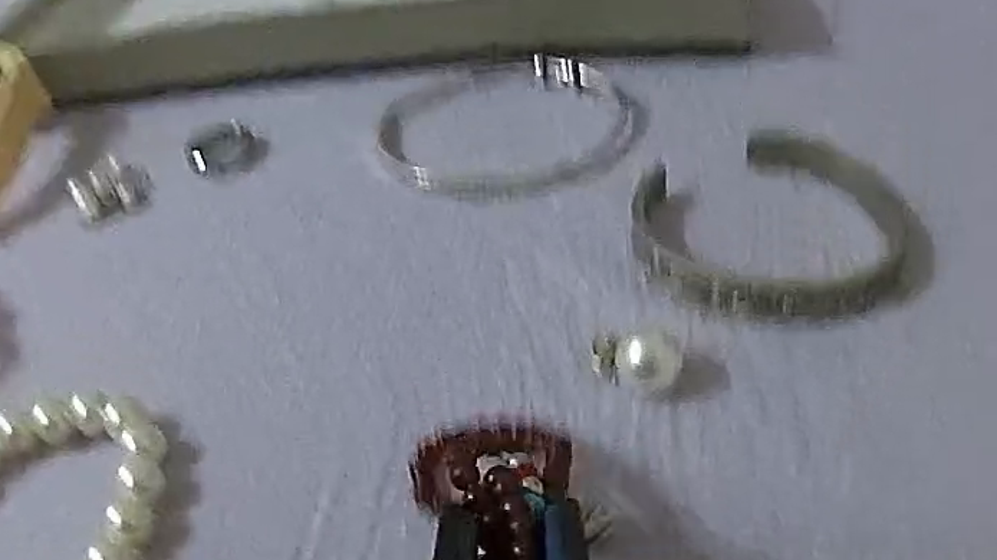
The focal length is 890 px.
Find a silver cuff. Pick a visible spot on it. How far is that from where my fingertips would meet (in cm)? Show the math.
Where the fingertips would meet: pixel (516, 552), depth ≈ 12.9 cm
Silver cuff: pixel (555, 72), depth ≈ 28.1 cm
Forward = object depth - fingertip depth = 28.1 - 12.9 = 15.2 cm
Right of the fingertips ≈ 1.4 cm
Down from the fingertips ≈ -11.3 cm
Distance = √(forward² + right² + down²) = √(15.2² + 1.4² + (-11.3)²) = 19.0 cm
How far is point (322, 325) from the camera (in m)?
0.199
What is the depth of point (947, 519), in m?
0.145
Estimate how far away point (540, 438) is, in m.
0.152
